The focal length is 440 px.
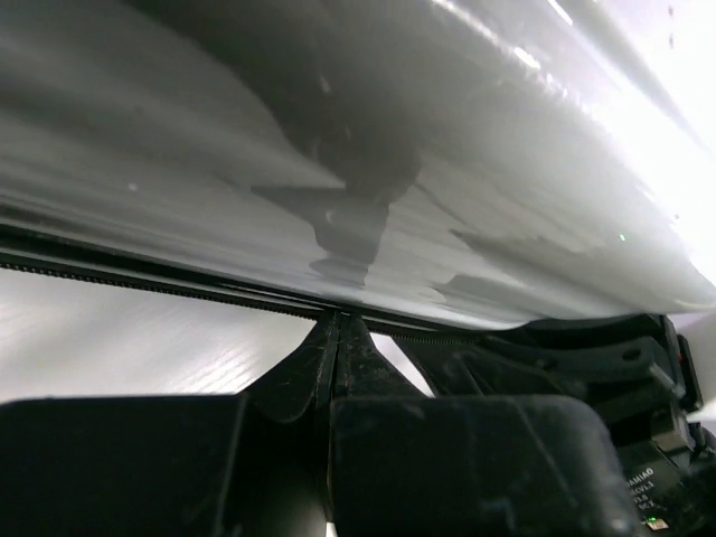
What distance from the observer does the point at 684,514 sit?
7.41 inches

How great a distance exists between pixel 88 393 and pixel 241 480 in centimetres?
21.9

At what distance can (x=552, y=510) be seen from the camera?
1.15 inches

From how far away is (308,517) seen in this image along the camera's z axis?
71 mm

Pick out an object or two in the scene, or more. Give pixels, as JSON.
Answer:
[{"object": "silver shell", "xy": [335, 168]}]

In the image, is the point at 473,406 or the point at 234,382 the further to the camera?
the point at 234,382

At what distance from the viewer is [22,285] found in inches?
7.94

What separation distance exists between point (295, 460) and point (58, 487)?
26mm

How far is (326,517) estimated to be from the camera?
0.080 metres

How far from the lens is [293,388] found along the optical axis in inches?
3.33

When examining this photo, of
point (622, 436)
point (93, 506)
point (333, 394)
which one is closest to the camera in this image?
point (93, 506)

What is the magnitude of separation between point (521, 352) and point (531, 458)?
182mm

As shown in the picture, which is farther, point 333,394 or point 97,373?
point 97,373

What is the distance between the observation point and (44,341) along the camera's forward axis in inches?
8.06

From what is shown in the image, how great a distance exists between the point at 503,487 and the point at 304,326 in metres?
0.264

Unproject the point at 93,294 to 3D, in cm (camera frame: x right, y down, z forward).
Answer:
(-13.5, 1.0, 21.9)

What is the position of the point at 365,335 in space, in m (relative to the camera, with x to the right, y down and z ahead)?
(0.001, 0.017, 0.121)

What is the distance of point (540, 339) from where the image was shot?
0.687ft
